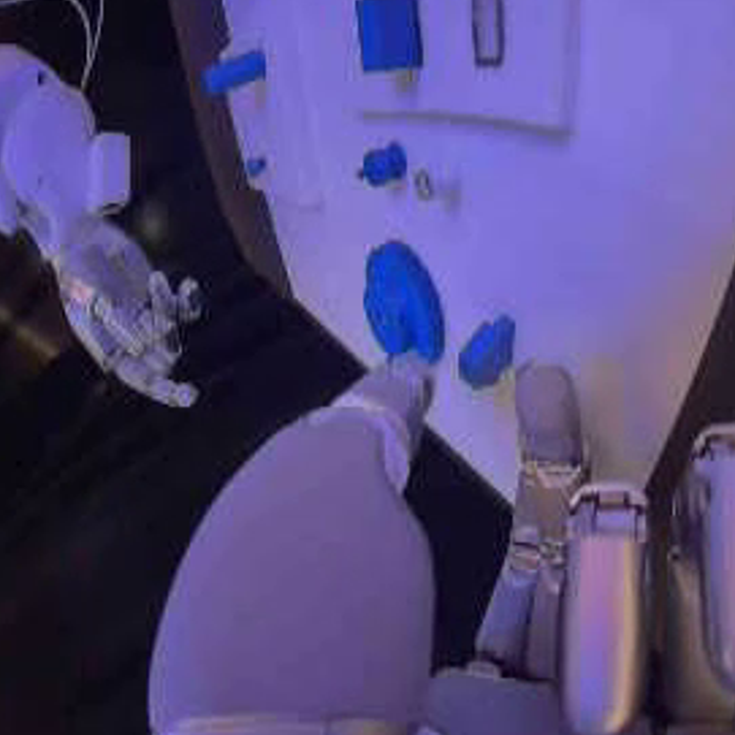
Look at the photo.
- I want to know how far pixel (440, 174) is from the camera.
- Estimated at 0.149 meters.
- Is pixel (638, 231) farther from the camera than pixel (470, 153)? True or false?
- False.
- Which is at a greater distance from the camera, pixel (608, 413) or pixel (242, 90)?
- Pixel (242, 90), I'd say.
